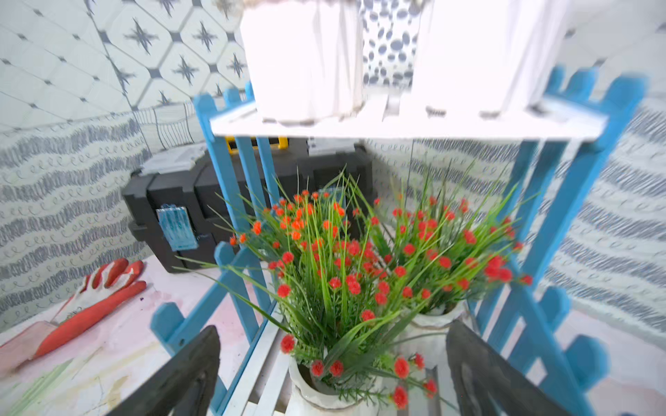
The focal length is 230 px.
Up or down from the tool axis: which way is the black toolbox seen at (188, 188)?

down

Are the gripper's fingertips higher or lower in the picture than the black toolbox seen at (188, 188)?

lower

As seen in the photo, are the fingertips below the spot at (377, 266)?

yes

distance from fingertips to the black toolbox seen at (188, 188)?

341 millimeters

